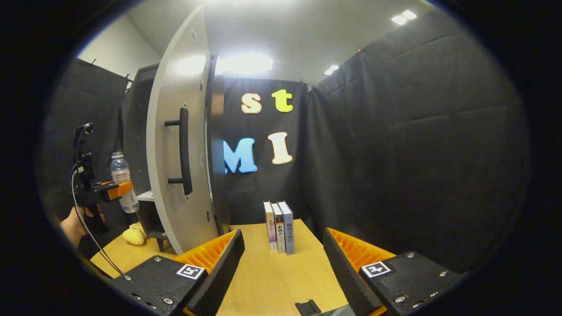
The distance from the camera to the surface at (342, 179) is 989mm.
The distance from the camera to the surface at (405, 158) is 544mm.
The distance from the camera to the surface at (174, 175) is 237mm.
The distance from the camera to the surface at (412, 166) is 510mm.
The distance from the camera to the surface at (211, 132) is 514mm.
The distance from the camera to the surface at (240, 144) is 1213mm.
